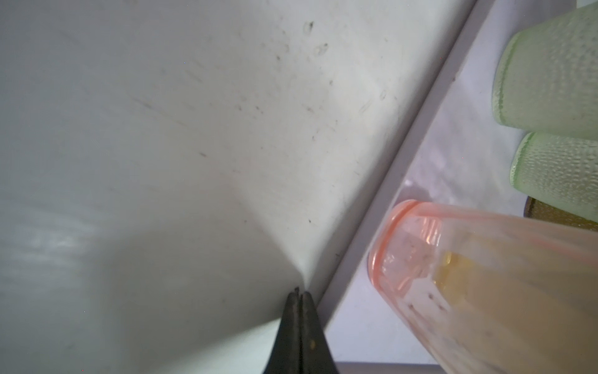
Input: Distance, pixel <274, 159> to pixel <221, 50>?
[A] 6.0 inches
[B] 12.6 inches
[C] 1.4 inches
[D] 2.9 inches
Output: [C]
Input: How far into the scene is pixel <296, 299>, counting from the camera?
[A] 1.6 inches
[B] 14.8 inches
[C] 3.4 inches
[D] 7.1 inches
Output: [C]
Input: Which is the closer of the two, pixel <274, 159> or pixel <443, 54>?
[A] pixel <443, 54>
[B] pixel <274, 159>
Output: [B]
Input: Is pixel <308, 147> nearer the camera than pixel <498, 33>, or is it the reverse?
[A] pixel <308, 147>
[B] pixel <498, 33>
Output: [A]
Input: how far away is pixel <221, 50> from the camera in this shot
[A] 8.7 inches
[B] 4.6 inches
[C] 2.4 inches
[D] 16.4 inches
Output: [C]
